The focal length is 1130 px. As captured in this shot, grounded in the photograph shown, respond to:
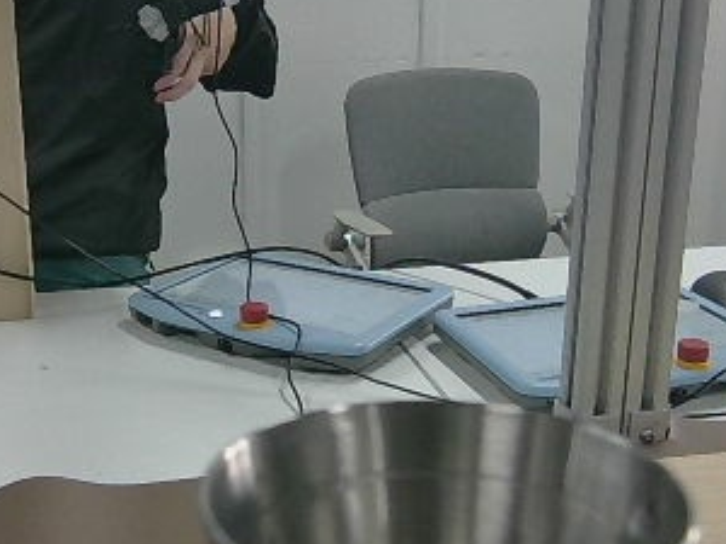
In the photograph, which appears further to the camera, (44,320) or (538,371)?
(44,320)

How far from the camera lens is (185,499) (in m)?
0.638

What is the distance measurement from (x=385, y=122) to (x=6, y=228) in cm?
116.5

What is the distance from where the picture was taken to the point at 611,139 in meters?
0.646

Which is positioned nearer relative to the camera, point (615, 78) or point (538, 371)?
point (615, 78)

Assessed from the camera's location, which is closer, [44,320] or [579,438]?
[579,438]

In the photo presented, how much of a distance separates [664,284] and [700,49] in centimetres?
13.9

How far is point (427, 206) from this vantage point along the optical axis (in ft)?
7.454

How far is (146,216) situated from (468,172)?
0.944 meters

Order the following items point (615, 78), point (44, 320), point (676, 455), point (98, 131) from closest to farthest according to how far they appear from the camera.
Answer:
point (615, 78)
point (676, 455)
point (44, 320)
point (98, 131)

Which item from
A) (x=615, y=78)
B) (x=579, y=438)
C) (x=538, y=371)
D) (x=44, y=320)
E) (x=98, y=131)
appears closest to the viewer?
(x=579, y=438)

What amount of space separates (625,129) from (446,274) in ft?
2.342

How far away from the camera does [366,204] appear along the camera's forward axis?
7.461ft

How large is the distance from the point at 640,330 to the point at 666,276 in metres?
0.036

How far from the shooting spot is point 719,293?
126.7 centimetres

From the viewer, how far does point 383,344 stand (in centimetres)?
110.4

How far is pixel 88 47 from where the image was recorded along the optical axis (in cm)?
144.7

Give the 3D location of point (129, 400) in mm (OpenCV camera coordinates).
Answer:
(-212, 117, 1019)

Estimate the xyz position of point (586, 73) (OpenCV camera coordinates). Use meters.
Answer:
(0.129, -0.115, 0.651)

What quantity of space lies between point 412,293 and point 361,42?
1482mm

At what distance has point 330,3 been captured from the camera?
2541mm

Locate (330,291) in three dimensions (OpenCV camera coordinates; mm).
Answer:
(-36, 21, 1225)

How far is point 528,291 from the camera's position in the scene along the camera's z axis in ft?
4.173
